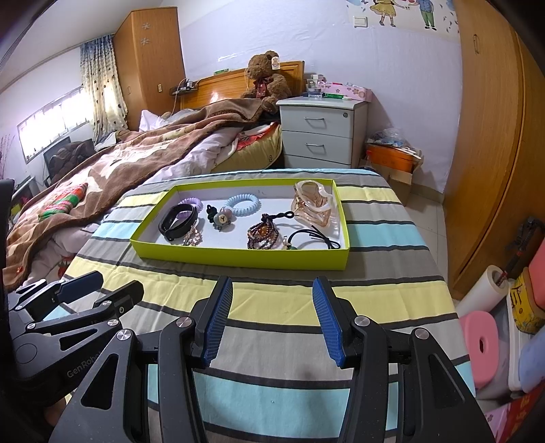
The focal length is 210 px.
How far is the lime-green tray at column 238, row 261 from me, looking through this camera in mm?
227
Looking at this photo, what's the depth of the spot at pixel column 227, row 169 in mm?
894
distance camera the spot at pixel column 181, row 148
Report lengths in mm.
872
Under 89 millimetres from the camera, the spot at pixel column 229, row 379? (Y/N)
N
Is the spot at pixel column 296, row 57 at a shallower depth than the spot at pixel column 231, row 333? (Y/N)
N
Which one is deeper in the image, the spot at pixel column 337, row 242 or the spot at pixel column 259, row 400?
spot at pixel column 337, row 242
Measure the lime-green tray at column 238, row 261 to the spot at pixel column 337, row 242, straight line. Report lengths in mm.
121
If I drew a straight line from the spot at pixel column 259, row 400 to the spot at pixel column 231, row 333, how long would it be in mm?
68
